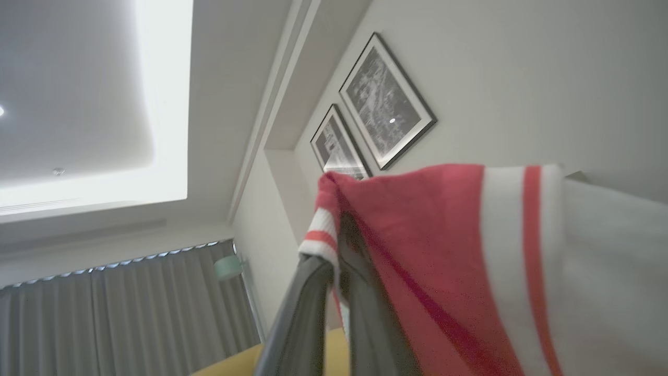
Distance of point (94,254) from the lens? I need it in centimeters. From the lens, point (94,254) is about 272.4 cm away.
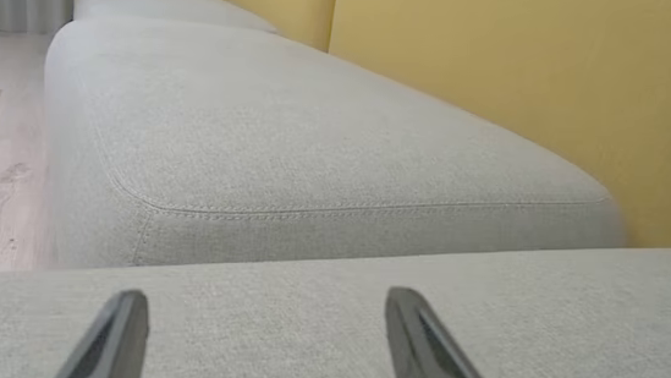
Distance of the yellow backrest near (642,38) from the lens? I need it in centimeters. From the lens, the yellow backrest near (642,38) is about 72.9 cm away.
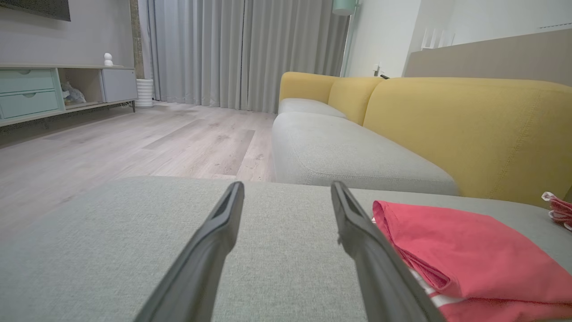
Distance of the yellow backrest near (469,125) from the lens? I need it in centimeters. From the lens, the yellow backrest near (469,125) is about 73.6 cm away.
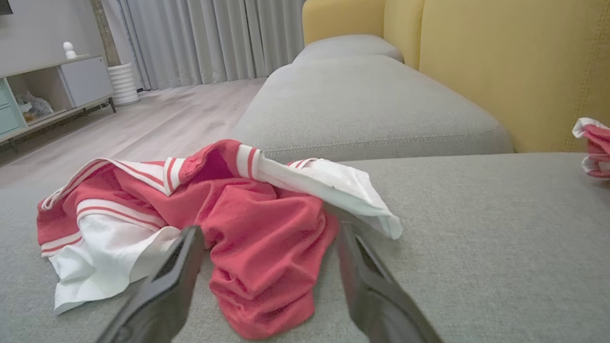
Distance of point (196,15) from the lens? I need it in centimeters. From the lens, point (196,15) is about 348.6 cm away.
